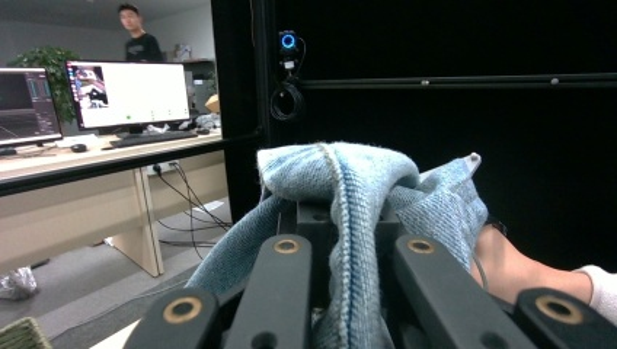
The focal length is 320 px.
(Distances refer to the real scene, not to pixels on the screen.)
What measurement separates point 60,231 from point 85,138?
602 millimetres

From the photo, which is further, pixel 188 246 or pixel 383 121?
pixel 188 246

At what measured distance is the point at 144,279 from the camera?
5.600ft

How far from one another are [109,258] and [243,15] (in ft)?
5.333

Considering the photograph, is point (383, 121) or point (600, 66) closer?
point (600, 66)

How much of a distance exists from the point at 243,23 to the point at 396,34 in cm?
66.4

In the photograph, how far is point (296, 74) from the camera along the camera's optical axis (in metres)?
1.391

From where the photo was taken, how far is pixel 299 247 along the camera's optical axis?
0.073 m

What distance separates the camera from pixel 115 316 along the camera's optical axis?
1.442 m

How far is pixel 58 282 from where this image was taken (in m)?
1.696

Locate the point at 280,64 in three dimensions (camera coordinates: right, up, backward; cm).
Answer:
(-11.9, 48.7, -140.1)

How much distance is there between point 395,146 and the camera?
1.240m

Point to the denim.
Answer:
[349,181]

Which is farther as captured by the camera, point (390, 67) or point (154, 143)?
point (154, 143)

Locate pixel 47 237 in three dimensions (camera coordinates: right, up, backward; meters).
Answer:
(-1.095, -0.269, -1.317)

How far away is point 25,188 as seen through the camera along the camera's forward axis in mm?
853

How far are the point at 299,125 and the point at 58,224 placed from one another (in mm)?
1126

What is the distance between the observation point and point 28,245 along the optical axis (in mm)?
1272
